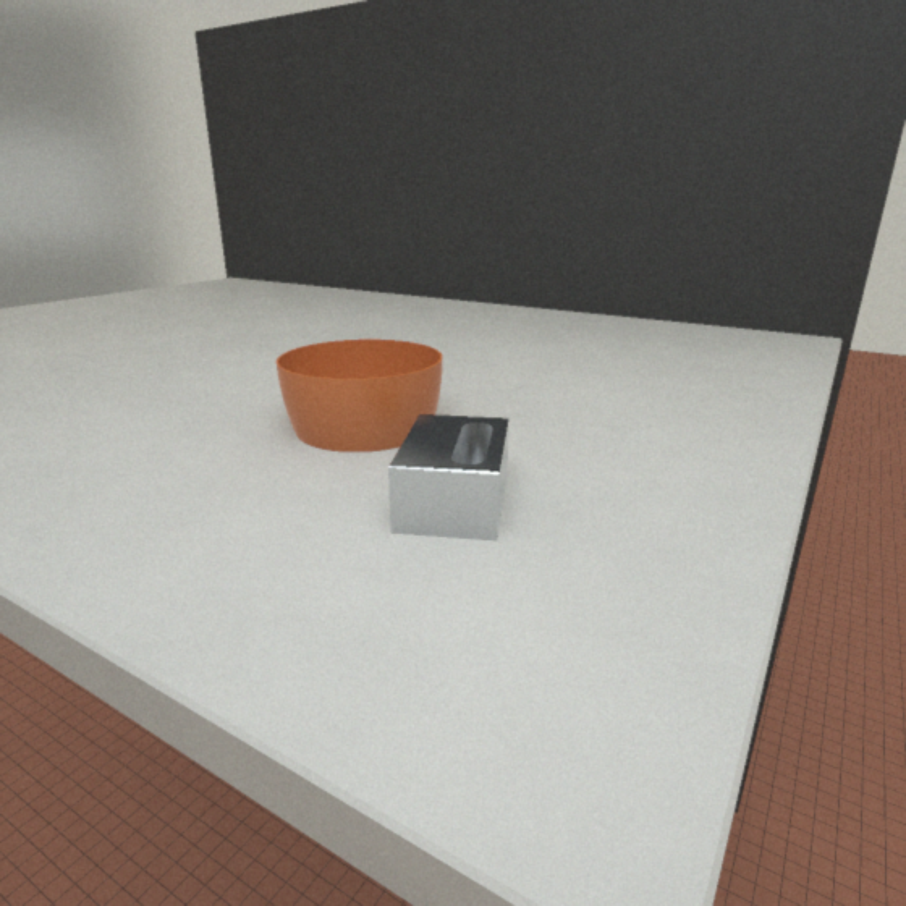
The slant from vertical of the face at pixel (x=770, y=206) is 0 degrees.
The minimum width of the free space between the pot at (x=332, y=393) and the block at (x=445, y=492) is 33 mm.
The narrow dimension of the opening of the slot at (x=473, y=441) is 17 mm.
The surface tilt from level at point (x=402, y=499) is 90 degrees.
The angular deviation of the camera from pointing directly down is 68 degrees.
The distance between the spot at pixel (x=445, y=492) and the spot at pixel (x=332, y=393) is 128 mm.
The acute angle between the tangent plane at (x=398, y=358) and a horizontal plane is 85 degrees.
